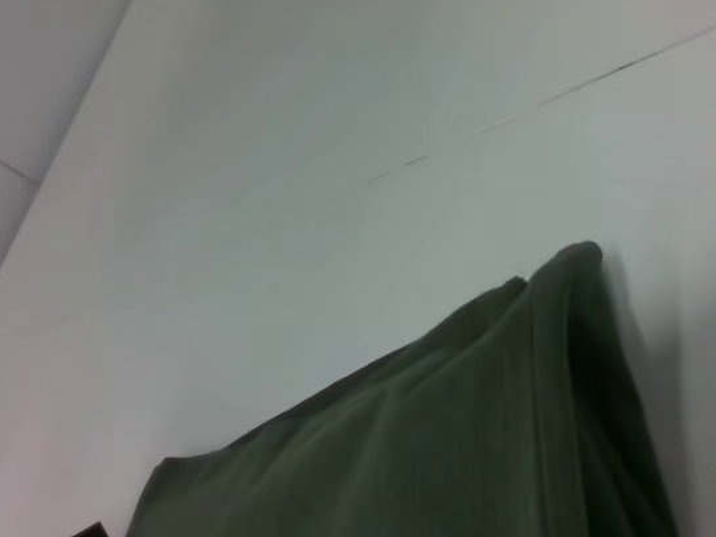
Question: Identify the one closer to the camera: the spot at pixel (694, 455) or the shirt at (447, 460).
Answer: spot at pixel (694, 455)

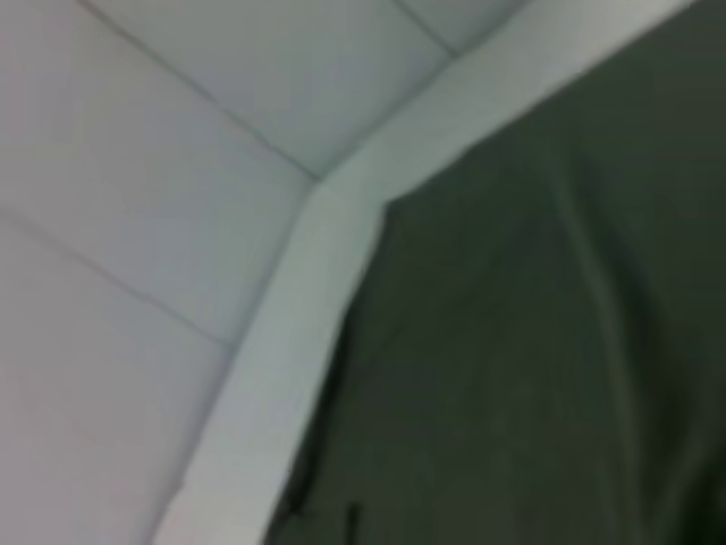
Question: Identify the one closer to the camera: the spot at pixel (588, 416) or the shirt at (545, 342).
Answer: spot at pixel (588, 416)

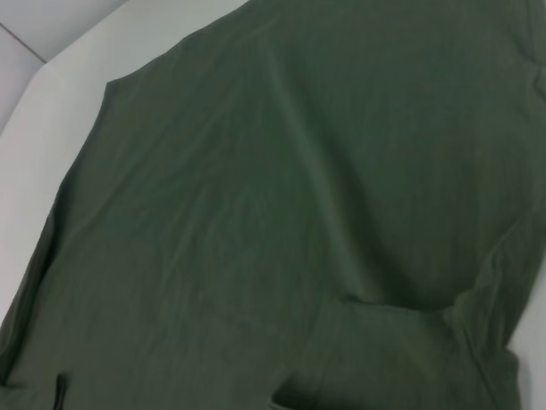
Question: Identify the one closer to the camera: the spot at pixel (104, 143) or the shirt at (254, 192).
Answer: shirt at (254, 192)

